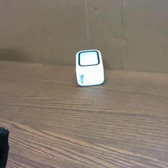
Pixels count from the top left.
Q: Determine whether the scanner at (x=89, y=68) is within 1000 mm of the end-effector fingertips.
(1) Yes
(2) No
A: 1
